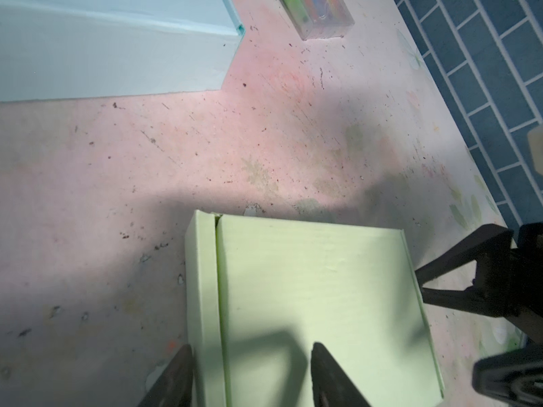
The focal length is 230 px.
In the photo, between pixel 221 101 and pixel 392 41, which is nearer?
pixel 221 101

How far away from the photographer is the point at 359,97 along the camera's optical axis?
1.019 feet

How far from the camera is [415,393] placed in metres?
0.131

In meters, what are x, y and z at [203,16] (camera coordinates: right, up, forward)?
(-0.039, 0.098, 0.134)

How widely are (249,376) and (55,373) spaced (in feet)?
0.262

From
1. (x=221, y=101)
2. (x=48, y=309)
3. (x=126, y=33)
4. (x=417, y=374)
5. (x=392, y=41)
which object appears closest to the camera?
(x=48, y=309)

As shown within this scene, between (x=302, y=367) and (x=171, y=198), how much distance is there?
0.348ft

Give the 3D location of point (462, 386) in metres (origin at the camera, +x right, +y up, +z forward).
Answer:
(0.194, -0.175, 0.238)

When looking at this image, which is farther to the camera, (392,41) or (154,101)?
(392,41)

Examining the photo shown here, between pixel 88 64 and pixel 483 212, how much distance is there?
0.572 metres

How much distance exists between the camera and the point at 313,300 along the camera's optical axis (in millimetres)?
110

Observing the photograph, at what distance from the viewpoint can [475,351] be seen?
0.276 m

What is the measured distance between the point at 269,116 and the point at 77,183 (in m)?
0.148

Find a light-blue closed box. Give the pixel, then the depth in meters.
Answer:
(75,52), 0.102 meters

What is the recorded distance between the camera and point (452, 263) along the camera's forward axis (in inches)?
6.94

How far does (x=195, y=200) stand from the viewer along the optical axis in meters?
0.139

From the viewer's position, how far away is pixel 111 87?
0.126m

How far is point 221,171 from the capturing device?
0.515 feet
